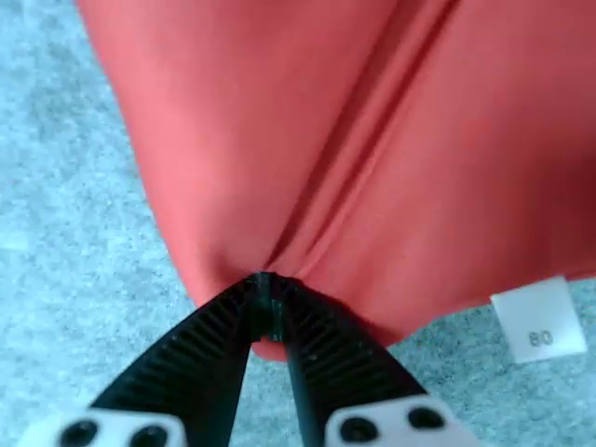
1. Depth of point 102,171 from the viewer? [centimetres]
About 12.5 cm
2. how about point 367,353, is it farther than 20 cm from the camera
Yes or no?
No
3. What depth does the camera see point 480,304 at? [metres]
About 0.133 m
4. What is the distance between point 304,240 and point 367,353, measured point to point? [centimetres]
About 4.5 cm
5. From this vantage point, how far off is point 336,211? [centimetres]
About 12.8 cm
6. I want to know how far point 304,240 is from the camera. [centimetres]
About 13.1 cm
